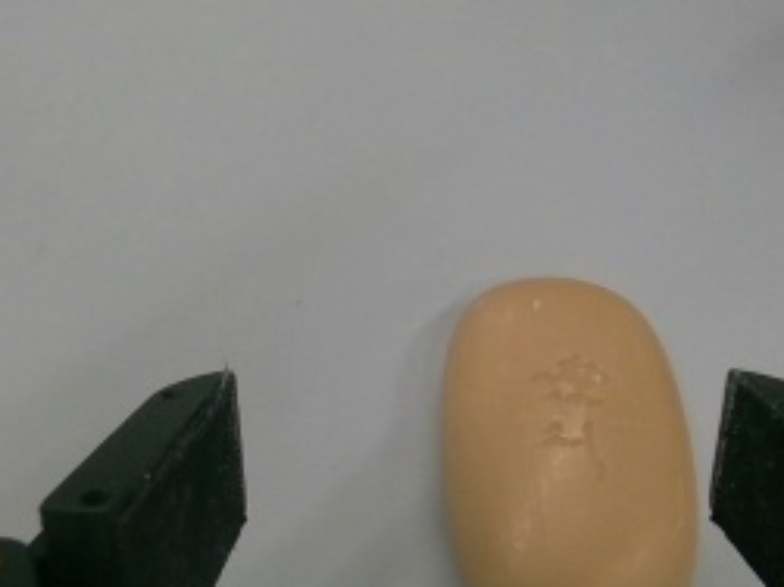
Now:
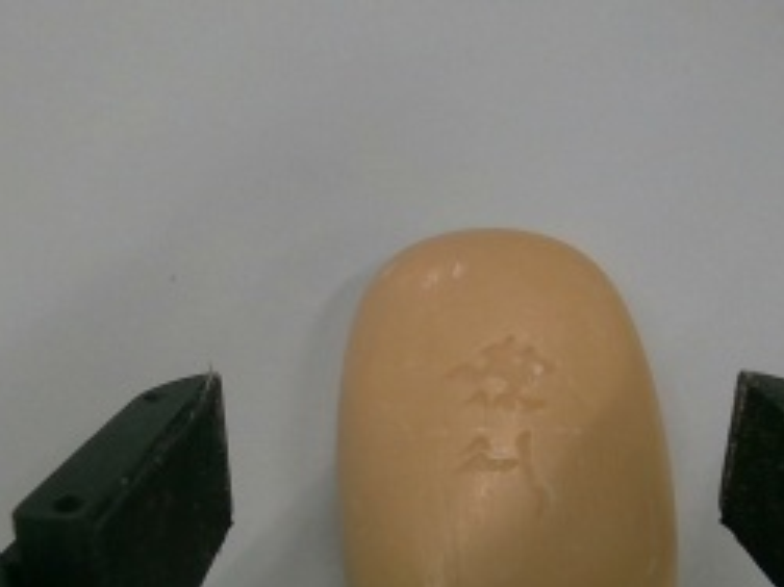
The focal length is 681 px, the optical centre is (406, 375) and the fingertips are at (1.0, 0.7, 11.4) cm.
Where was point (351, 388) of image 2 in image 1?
[452, 385]
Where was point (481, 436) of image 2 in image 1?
[557, 422]
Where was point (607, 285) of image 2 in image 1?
[646, 323]
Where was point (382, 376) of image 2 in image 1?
[480, 376]
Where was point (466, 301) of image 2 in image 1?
[543, 326]
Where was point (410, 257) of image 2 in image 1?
[497, 294]
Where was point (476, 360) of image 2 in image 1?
[552, 369]
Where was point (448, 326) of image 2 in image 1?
[529, 344]
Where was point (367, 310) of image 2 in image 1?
[465, 330]
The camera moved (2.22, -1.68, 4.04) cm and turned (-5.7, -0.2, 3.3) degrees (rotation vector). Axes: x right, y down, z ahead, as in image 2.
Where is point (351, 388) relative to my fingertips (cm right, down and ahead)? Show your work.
Same point in image 1: (452, 385)
Lens distortion: small
With the camera's turn undone = (452, 385) rotated by (5.7, 0.2, -3.3) degrees = (453, 314)
Shift in x = 453 − 351 = 102 px
Pixels from centre = 453 − 406 = 47 px
Depth = (focal length × move right − pixels from centre × move ahead) ÷ shift = (681 × 2.22 − 47 × 4.04) ÷ 102 = (1511.82 − 189.88) ÷ 102 = 1321.94 ÷ 102 = 13.0 cm
Right of the camera = (x − centre x) × depth ÷ focal length = (351 − 406) × 13.0 ÷ 681 = -1.0 cm
Down from the camera = (y − centre y) × depth ÷ focal length = (388 − 375) × 13.0 ÷ 681 = 0.2 cm
Offset = (right, down, depth) − fingertips = (-1.0, 0.2, 13.0) − (1.0, 0.7, 11.4) = (-2.0, -0.5, 1.6) cm
Would closing now pinch that exact spot? no
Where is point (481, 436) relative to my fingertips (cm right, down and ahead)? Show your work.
Same point in image 1: (557, 422)
Lens distortion: small
With the camera's turn undone = (557, 422) rotated by (5.7, 0.2, -3.3) degrees = (560, 345)
Shift in y = 345 − 436 = -91 px
Pixels from centre = 345 − 375 = -30 px
Depth = (focal length × move down − pixels from centre × move ahead) ÷ shift = (681 × (-1.68) − (-30) × 4.04) ÷ (-91) = (-1144.08 − (-121.2)) ÷ (-91) = -1022.88 ÷ (-91) = 11.2 cm
Right of the camera = (x − centre x) × depth ÷ focal length = (481 − 406) × 11.2 ÷ 681 = 1.2 cm
Down from the camera = (y − centre y) × depth ÷ focal length = (436 − 375) × 11.2 ÷ 681 = 1.0 cm
Offset = (right, down, depth) − fingertips = (1.2, 1.0, 11.2) − (1.0, 0.7, 11.4) = (0.2, 0.3, -0.2) cm
Would closing now pinch that exact spot? yes
